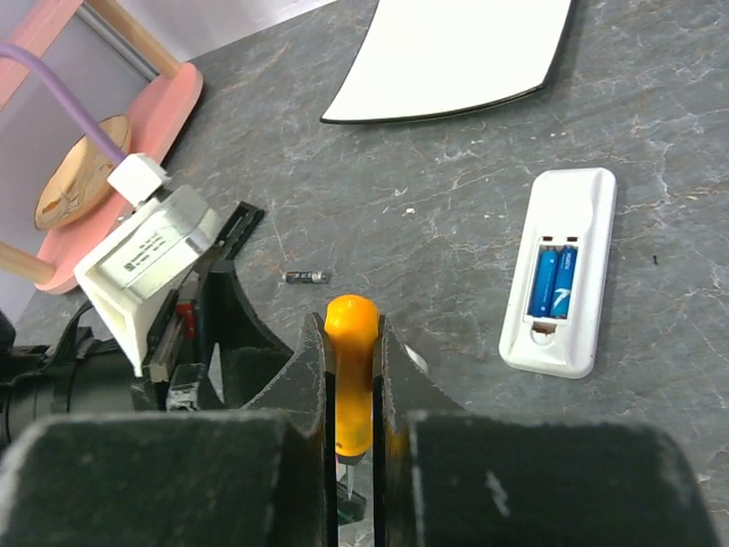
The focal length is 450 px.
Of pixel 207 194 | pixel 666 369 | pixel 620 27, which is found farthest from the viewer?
pixel 207 194

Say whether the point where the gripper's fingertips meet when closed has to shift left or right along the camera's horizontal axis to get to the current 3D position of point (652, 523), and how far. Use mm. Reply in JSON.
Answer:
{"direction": "right", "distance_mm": 22}

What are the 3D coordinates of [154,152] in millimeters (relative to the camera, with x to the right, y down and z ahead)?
(-280, -164, 594)

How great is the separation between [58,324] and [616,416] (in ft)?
2.040

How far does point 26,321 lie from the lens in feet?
2.018

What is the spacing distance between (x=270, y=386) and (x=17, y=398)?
17.1 centimetres

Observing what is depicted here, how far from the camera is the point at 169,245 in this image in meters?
0.174

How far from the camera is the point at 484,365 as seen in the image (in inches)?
10.59

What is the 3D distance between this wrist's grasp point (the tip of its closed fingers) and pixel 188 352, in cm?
11.3

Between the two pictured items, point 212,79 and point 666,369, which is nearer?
point 666,369

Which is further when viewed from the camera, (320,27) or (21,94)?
(21,94)

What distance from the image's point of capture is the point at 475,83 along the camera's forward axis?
36.0 centimetres

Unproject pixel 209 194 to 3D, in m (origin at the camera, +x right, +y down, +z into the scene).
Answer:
(-0.181, -0.094, 0.524)

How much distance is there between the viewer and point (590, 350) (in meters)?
0.230

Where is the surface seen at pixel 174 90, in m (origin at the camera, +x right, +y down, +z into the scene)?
(-0.278, -0.272, 0.655)

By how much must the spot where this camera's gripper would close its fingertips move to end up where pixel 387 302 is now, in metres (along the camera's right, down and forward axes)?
(0.021, 0.002, 0.176)

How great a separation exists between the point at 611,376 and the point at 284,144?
1.287ft

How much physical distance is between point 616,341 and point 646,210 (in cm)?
8.4

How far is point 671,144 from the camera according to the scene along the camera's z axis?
0.273m

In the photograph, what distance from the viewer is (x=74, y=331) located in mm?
224

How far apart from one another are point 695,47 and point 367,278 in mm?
273

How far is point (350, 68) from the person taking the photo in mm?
495

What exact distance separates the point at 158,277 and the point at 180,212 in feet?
0.091

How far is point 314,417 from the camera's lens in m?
0.078

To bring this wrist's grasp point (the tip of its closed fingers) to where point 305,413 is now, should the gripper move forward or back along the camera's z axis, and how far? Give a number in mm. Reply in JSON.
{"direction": "back", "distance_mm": 69}

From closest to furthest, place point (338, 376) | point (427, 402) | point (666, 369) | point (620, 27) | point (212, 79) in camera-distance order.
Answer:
point (427, 402) → point (338, 376) → point (666, 369) → point (620, 27) → point (212, 79)

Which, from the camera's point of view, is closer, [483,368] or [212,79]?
[483,368]
